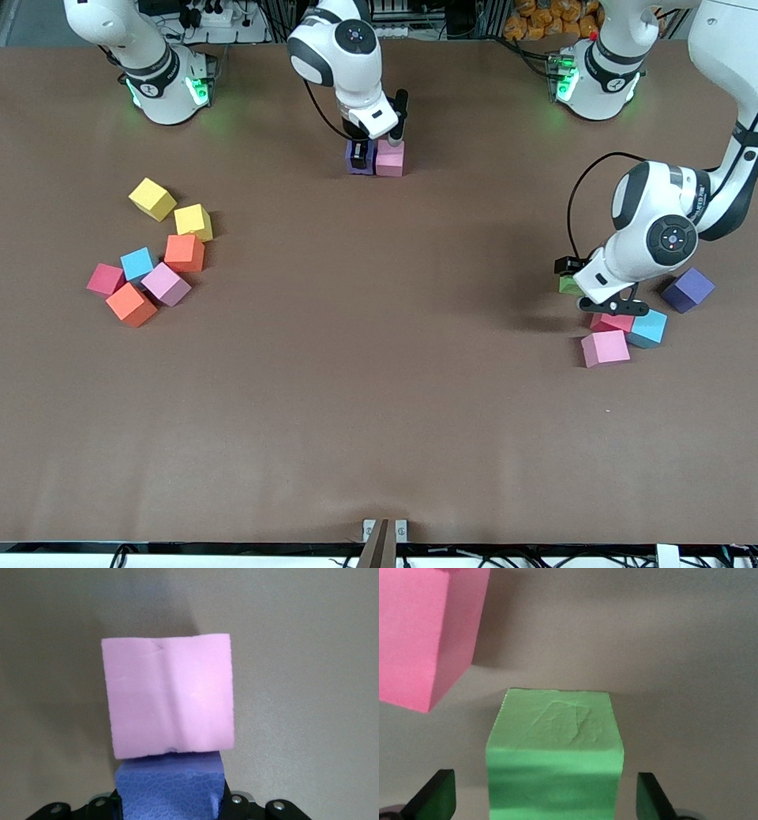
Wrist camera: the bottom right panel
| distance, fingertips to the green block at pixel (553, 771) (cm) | 3.7 |
